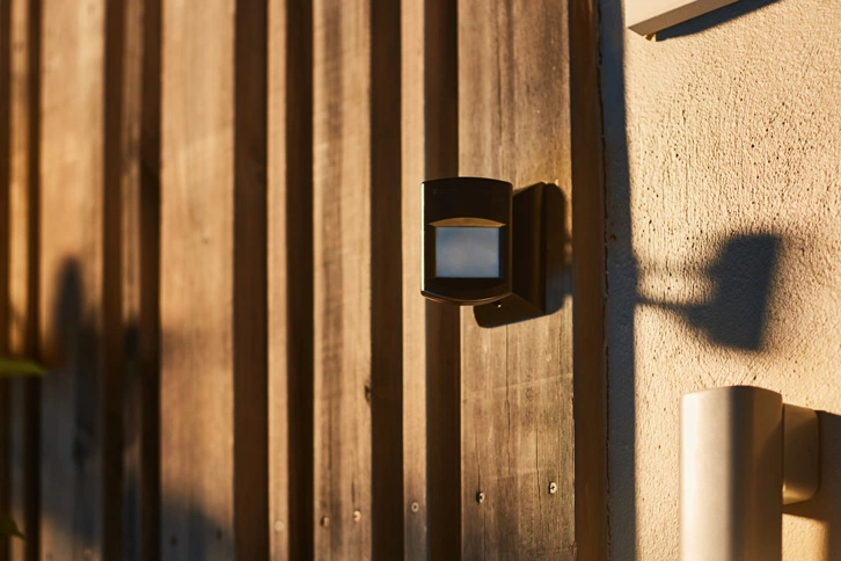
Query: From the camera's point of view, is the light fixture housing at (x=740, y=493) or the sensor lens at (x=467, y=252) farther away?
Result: The sensor lens
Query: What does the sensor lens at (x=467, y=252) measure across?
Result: 5.0 centimeters
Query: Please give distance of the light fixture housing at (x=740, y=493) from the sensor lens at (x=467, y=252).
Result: 35.4 centimeters
